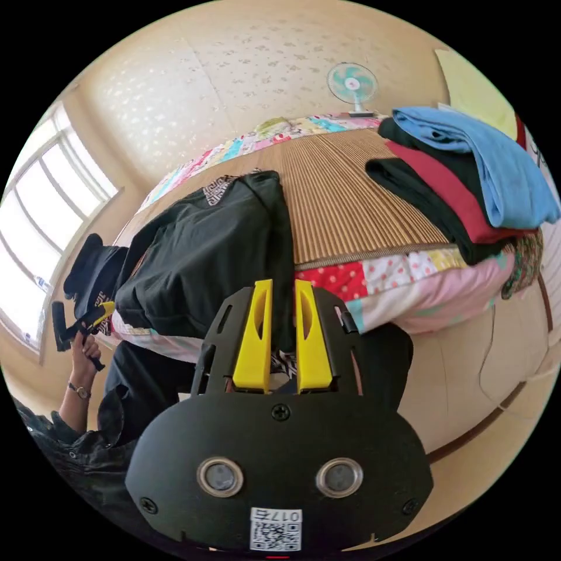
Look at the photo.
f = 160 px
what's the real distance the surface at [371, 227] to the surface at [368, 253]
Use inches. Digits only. 3
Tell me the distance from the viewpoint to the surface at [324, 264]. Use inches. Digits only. 12
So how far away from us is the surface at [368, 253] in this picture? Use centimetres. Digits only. 29
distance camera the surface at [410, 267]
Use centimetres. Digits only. 26
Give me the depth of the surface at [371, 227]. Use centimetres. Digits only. 32
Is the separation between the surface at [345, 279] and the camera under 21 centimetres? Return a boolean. false
